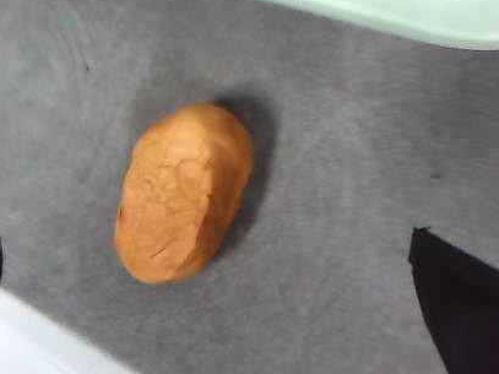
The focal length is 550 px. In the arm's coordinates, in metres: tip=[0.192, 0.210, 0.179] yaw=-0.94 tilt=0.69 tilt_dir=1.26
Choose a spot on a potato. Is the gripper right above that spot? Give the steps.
Potato: pixel (184, 190)
Spot straight below the gripper: (347, 231)
Offset right in the image ≈ -0.063 m
Offset up in the image ≈ 0.017 m
Image right, in the arm's axes = (cos(yaw), sin(yaw)) = (cos(-0.94), sin(-0.94)) = (0.590, -0.808)
Image up, in the arm's axes = (-sin(yaw), cos(yaw)) = (0.808, 0.590)
Move = offset right × image right + offset up × image up = -0.063 × (0.590, -0.808) + 0.017 × (0.808, 0.590) = (-0.023, 0.061) m
New position = tip + move = (0.192, 0.210) + (-0.023, 0.061) = (0.169, 0.271) m
Length of the move = √((-0.023)² + 0.061²) = 0.065 m
Lined up (within 0.02 m)? 0.065 ≥ 0.02, so no
